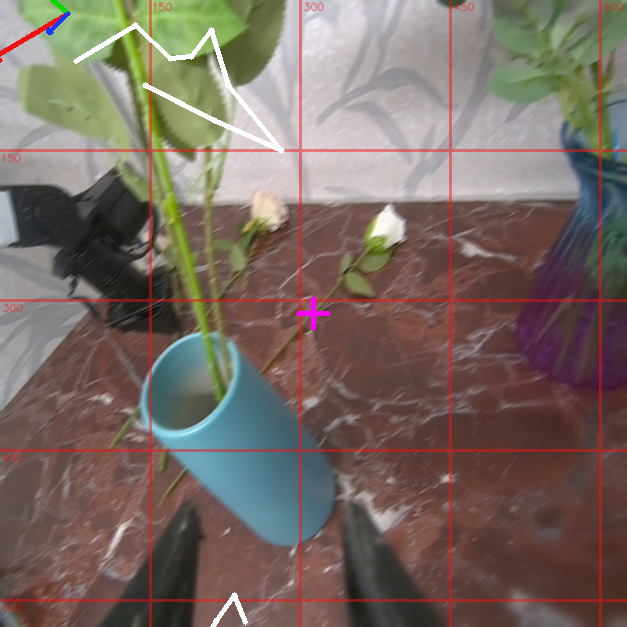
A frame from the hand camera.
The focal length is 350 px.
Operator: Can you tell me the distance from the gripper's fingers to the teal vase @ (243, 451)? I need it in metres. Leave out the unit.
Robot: 0.13
